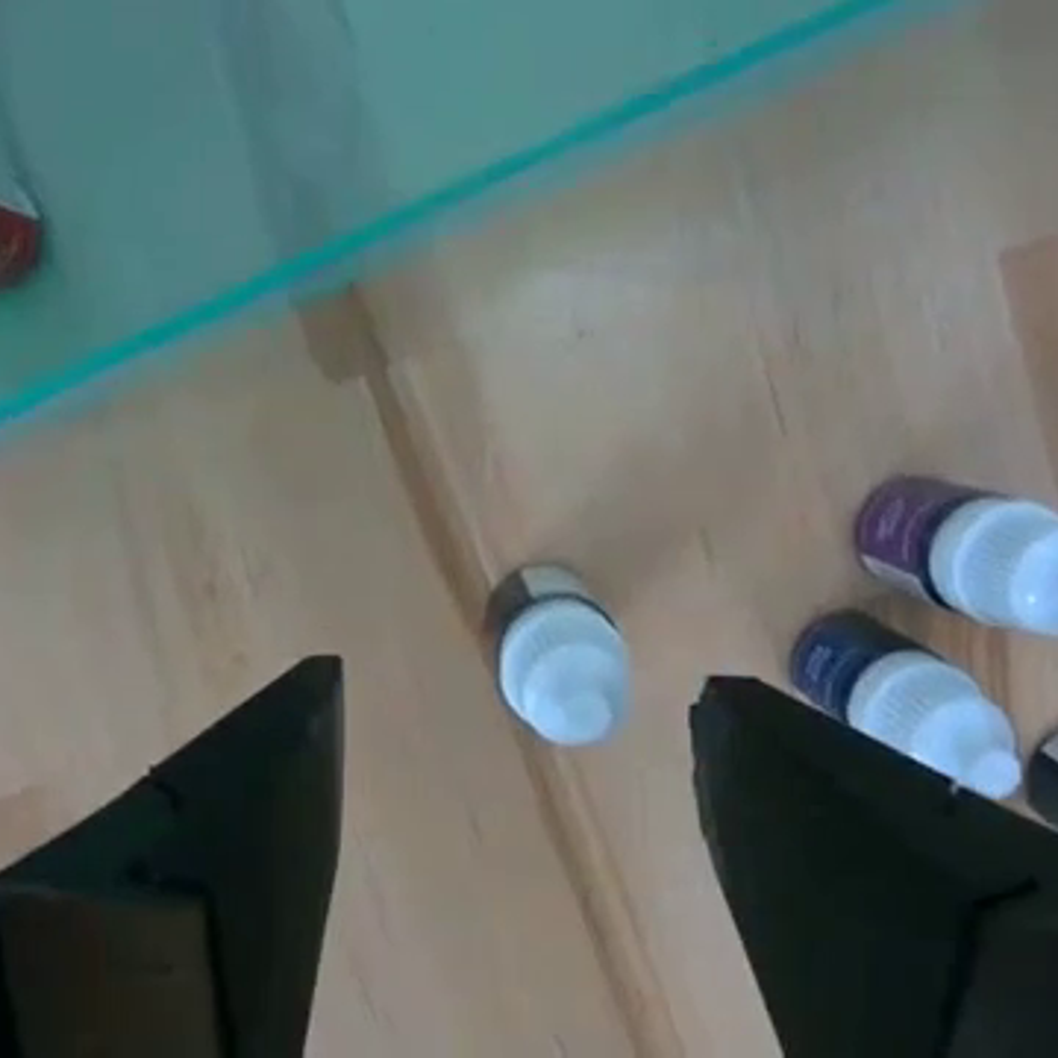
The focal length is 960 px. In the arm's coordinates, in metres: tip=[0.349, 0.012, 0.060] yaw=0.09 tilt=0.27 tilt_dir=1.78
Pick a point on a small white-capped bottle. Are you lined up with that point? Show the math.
Small white-capped bottle: pixel (548, 621)
Going straight down, the gripper lands at: (525, 679)
Gap right in the image ≈ 0.004 m
Gap up in the image ≈ 0.007 m
Image right, in the arm's axes = (cos(yaw), sin(yaw)) = (cos(0.09), sin(0.09)) = (0.996, 0.090)
Image up, in the arm's axes = (-sin(yaw), cos(yaw)) = (-0.090, 0.996)
Move = gap right · image right + gap up · image up = 0.004 · (0.996, 0.090) + 0.007 · (-0.090, 0.996) = (0.003, 0.007) m
New position = tip + move = (0.349, 0.012) + (0.003, 0.007) = (0.352, 0.019) m
Length of the move = √(0.003² + 0.007²) = 0.008 m
Lined up (within 0.02 m)? 0.008 < 0.02, so yes
